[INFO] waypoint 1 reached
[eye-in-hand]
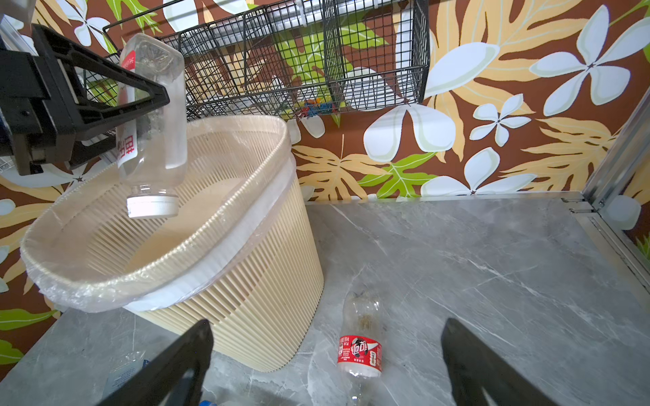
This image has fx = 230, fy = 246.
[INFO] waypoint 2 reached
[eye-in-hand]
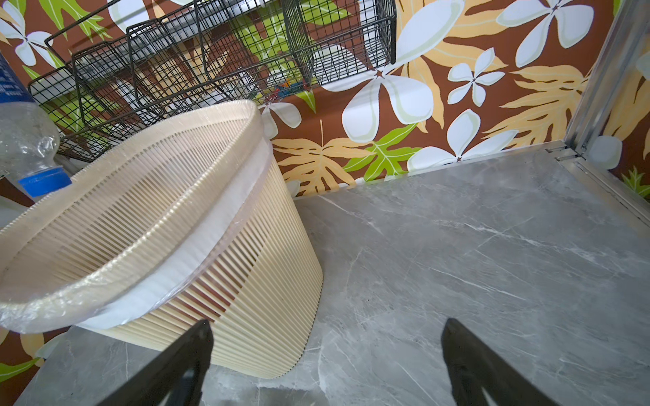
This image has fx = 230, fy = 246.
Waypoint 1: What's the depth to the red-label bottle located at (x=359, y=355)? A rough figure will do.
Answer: It's about 30 cm away.
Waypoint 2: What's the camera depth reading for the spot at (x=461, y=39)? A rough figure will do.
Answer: It's roughly 39 cm from the lens.
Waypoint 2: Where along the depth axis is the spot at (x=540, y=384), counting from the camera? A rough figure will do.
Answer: That's 26 cm.
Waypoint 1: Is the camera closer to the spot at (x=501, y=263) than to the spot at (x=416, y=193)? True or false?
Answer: true
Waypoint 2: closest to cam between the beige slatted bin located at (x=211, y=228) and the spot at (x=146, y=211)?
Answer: That's the beige slatted bin located at (x=211, y=228).
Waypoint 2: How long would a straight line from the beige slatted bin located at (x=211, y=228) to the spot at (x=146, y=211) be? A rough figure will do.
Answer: Straight line: 25 cm.
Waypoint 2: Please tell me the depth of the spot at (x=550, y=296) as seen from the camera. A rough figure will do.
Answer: 30 cm.
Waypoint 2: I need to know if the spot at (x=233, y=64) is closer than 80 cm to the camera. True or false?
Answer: true
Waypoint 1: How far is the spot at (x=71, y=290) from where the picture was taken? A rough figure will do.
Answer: That's 15 cm.
